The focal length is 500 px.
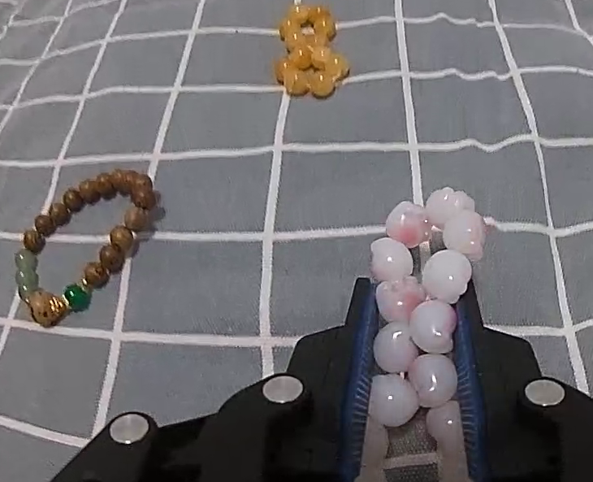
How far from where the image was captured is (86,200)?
18.5cm

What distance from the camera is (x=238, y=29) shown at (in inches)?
8.76

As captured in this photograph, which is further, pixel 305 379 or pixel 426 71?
pixel 426 71

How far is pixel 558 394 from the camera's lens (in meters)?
0.064

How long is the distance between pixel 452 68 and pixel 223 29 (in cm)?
11.0

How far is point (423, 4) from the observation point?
21.3cm

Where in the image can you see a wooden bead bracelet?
[89,249]

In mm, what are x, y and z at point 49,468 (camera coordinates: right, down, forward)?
(-80, 71, 130)

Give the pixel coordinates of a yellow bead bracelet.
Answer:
[310,50]

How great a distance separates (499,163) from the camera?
0.543ft

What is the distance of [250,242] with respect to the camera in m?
0.165

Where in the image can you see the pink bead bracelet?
[430,294]

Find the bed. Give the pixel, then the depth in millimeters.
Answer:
[569,50], 188 millimeters

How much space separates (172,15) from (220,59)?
50 mm

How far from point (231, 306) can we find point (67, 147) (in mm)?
113

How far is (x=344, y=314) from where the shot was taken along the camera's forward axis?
0.146 metres

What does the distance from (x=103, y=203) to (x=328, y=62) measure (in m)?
0.108

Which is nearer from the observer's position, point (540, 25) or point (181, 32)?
point (540, 25)

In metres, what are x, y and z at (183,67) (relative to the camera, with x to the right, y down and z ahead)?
(-0.054, -0.075, 0.214)

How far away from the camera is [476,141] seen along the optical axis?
17.2cm

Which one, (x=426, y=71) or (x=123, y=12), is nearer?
(x=426, y=71)
